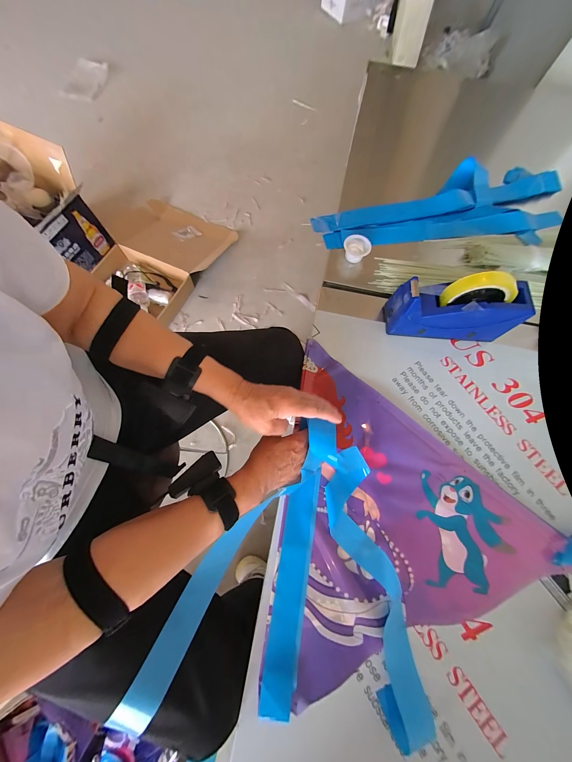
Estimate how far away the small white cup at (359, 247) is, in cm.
51.4
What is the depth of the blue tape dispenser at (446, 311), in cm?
42.8
